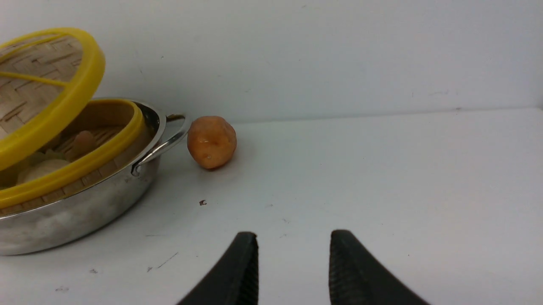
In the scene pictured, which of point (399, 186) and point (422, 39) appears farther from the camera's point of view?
point (422, 39)

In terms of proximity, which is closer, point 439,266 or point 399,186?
point 439,266

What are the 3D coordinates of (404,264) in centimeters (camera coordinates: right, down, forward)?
(10.4, 8.7, 32.2)

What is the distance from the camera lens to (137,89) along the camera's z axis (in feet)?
1.893

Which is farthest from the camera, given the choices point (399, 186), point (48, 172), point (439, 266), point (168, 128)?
point (168, 128)

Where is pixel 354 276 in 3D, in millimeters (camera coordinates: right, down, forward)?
(17, 27, 87)

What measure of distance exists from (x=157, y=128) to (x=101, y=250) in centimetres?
14.6

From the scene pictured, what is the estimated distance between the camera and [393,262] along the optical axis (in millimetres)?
324

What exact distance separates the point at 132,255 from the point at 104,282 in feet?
0.113

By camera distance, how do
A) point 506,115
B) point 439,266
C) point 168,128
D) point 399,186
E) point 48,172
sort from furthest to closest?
point 506,115, point 168,128, point 399,186, point 48,172, point 439,266

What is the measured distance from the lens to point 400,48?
0.505 m

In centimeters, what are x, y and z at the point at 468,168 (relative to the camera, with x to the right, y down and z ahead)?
(20.8, 1.0, 42.6)

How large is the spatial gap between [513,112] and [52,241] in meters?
0.575

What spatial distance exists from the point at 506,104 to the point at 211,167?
0.411 meters

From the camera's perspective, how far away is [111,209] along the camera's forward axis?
1.261ft

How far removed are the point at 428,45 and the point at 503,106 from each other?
5.70 inches

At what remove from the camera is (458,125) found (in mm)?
509

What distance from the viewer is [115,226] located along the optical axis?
403 mm

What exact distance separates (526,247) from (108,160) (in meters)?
0.382

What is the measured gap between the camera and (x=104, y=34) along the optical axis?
1.749ft

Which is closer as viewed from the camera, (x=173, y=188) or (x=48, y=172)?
(x=48, y=172)

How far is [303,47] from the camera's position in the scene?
20.33 inches

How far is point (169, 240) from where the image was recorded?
37.6 centimetres
